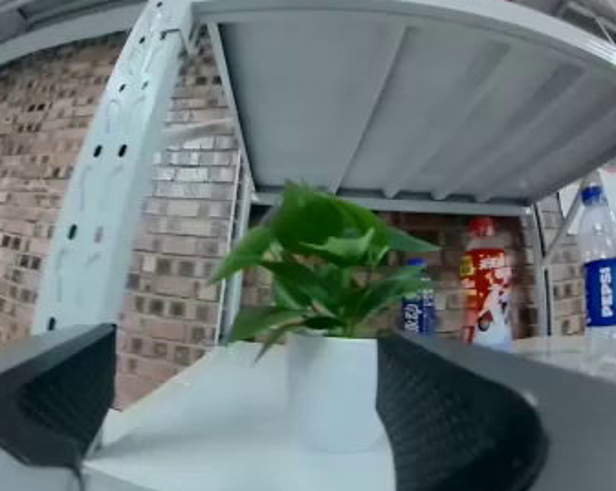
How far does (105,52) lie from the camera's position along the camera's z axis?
89.0 cm

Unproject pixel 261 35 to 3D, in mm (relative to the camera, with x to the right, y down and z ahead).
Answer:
(-45, -242, 260)

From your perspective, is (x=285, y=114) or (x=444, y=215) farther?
(x=444, y=215)

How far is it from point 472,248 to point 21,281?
48.94 inches

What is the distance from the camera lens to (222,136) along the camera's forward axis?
842mm

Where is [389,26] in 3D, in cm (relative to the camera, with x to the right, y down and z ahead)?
(10.4, -23.7, 25.4)

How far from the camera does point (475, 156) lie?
1.928 feet

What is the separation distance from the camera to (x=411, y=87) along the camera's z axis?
1.202 ft

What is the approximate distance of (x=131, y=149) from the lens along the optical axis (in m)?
0.146

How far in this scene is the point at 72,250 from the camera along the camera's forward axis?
0.130m

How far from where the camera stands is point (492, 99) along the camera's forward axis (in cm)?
39.2

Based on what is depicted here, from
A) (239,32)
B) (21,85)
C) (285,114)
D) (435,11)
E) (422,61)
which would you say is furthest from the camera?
(21,85)

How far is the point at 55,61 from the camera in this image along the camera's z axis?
857 millimetres

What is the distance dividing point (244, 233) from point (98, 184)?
584mm

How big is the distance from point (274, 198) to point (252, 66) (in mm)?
451

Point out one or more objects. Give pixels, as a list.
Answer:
- white pot (332,387)

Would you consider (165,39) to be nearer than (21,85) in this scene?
Yes

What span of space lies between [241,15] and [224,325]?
2.115ft
